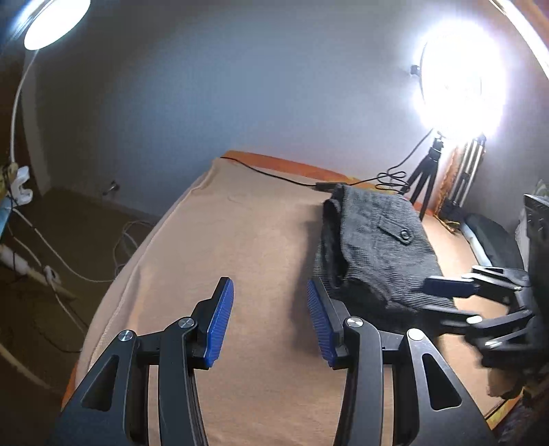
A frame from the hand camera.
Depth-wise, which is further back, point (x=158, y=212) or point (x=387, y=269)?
point (x=158, y=212)
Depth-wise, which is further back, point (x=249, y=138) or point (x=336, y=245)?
point (x=249, y=138)
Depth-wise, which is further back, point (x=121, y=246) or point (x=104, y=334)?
point (x=121, y=246)
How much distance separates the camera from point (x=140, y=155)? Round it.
57 centimeters
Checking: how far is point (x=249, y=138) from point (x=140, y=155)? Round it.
38 centimeters
